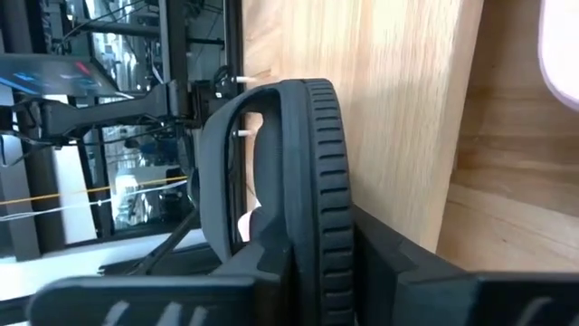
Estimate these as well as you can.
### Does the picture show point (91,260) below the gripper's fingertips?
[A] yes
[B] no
A

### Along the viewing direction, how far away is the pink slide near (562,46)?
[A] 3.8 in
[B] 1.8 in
A

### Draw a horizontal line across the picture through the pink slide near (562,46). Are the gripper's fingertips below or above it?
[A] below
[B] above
A

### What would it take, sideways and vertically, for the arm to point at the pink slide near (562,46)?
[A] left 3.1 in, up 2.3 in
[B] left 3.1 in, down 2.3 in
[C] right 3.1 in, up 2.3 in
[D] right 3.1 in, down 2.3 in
C

